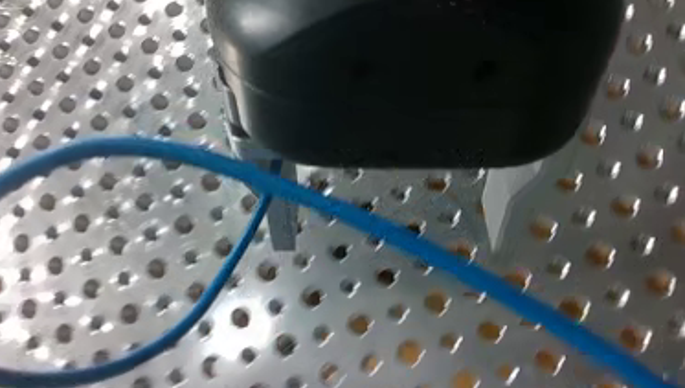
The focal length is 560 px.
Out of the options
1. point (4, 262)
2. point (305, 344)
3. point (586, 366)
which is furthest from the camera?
point (4, 262)

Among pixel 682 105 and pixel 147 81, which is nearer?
pixel 682 105

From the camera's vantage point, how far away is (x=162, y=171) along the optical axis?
0.755ft

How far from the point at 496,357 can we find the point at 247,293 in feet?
0.303

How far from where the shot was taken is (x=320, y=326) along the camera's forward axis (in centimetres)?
20.0

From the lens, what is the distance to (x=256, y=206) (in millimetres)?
209

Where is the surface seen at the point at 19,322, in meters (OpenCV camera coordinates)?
(-0.129, 0.052, 0.225)

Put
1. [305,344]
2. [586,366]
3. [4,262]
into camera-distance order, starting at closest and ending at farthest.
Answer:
[586,366]
[305,344]
[4,262]

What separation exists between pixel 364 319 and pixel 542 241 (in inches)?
2.67

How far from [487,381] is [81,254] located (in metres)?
0.164

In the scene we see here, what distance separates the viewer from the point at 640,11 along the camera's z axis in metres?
0.208

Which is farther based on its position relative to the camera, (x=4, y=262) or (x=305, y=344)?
(x=4, y=262)

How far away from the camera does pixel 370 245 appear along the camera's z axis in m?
0.205

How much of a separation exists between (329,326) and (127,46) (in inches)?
6.03

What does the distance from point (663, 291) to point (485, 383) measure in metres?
0.065

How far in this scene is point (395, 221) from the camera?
20.4 centimetres

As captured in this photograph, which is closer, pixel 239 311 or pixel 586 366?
pixel 586 366

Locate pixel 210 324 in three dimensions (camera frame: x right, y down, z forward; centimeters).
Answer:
(-5.0, 4.9, 21.0)

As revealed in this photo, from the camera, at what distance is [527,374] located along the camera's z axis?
0.181 m

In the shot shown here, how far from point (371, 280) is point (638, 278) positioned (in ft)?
0.291

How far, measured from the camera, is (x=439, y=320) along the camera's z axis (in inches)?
7.55

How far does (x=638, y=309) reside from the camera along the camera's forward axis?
180mm

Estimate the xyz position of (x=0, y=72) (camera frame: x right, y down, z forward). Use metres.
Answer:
(-0.158, -0.056, 0.264)
